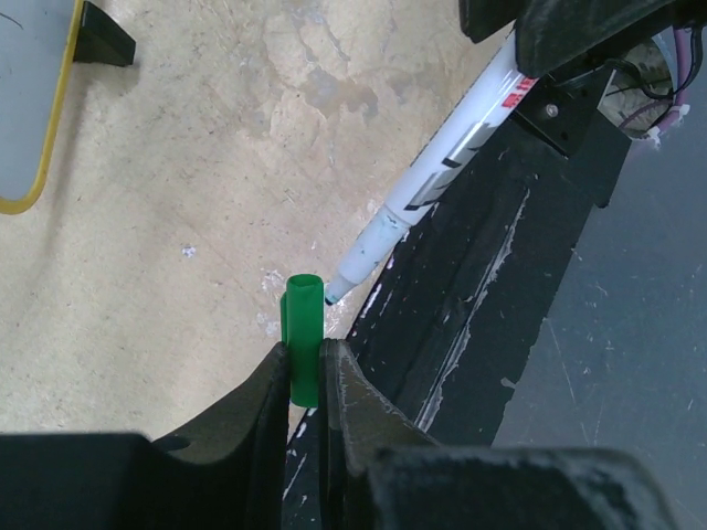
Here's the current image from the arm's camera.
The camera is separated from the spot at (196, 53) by 25 cm.
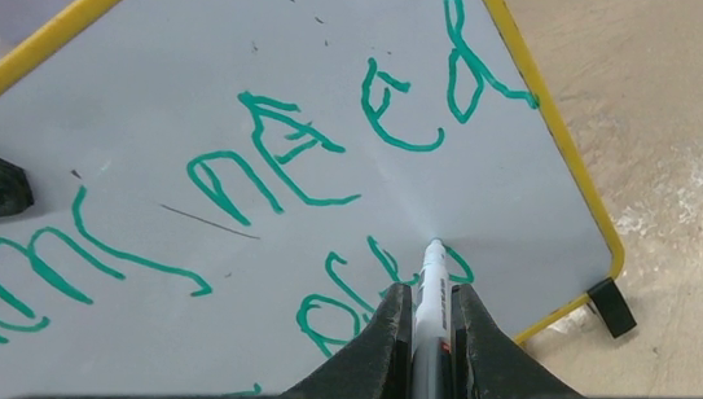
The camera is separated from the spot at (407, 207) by 21 cm.
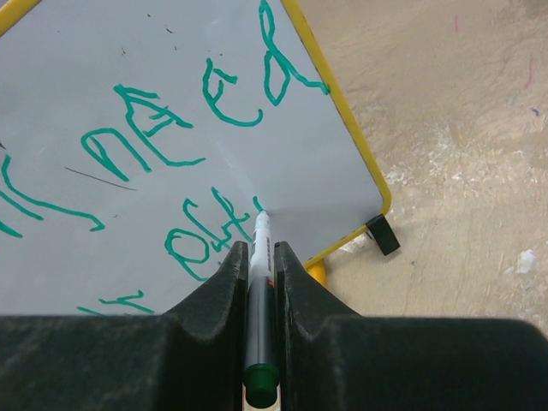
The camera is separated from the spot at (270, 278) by 12 cm.
